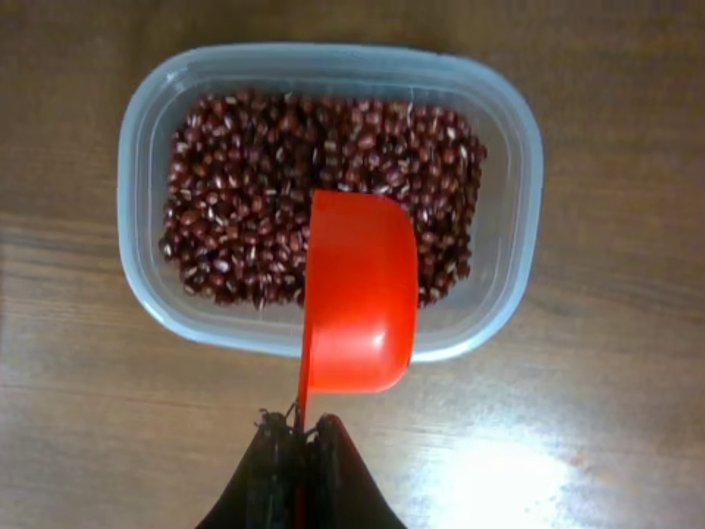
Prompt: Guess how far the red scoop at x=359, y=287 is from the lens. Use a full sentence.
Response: The estimated depth of the red scoop at x=359, y=287 from the camera is 102 millimeters.

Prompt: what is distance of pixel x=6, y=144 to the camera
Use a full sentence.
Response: Pixel x=6, y=144 lies at roughly 248 millimeters from the camera.

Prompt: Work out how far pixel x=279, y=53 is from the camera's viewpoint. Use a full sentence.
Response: The photo places pixel x=279, y=53 at a depth of 176 millimeters.

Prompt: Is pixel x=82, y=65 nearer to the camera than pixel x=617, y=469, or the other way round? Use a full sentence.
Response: Between pixel x=617, y=469 and pixel x=82, y=65, the one more in the foreground is pixel x=82, y=65.

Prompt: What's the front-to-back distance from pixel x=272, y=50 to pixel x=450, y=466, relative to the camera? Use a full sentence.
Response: From the camera, pixel x=450, y=466 is more distant than pixel x=272, y=50 by 105 millimeters.

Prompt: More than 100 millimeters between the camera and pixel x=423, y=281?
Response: yep

